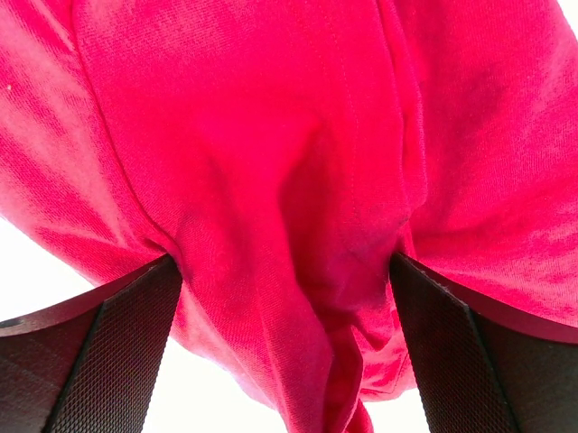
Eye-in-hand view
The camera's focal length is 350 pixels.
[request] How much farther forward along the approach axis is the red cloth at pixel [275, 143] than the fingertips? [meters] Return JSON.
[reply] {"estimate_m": 0.009}
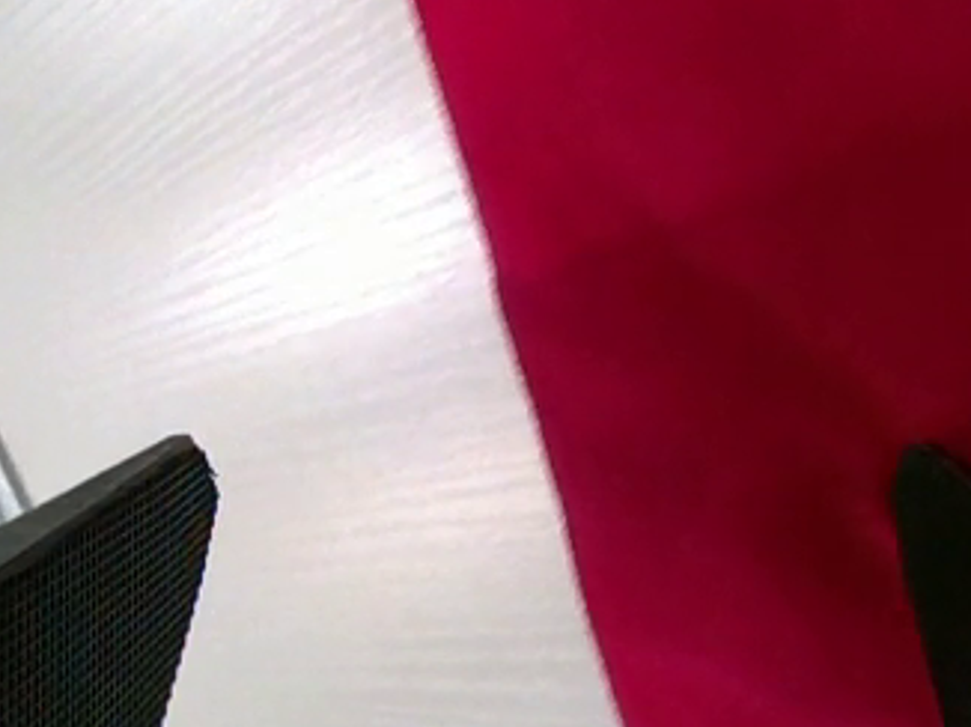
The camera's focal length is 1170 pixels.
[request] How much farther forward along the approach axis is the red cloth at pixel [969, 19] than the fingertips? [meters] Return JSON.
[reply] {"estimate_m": 0.026}
